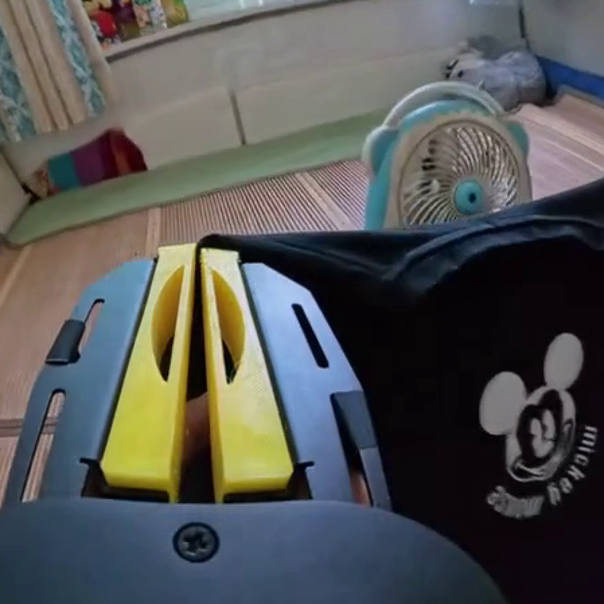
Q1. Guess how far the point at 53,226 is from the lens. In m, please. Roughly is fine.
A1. 0.94m

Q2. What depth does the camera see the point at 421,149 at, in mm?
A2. 518mm

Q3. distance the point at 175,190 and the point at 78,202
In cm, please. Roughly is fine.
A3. 35cm

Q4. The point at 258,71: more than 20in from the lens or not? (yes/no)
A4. yes

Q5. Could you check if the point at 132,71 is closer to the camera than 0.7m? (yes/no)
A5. no

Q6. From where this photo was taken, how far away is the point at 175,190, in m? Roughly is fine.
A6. 1.03m

